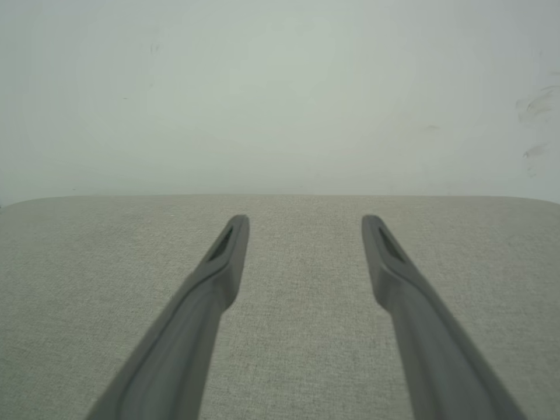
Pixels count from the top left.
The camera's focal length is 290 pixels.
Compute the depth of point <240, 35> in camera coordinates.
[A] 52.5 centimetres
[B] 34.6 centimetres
A
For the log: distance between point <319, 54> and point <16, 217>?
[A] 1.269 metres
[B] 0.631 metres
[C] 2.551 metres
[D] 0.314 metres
B
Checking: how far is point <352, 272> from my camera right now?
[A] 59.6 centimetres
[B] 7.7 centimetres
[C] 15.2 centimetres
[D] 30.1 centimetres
D
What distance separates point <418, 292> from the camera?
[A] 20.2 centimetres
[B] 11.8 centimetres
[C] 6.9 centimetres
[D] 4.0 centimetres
C
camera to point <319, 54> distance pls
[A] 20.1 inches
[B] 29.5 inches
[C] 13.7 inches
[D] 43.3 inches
A
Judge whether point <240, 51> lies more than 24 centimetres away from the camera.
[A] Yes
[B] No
A
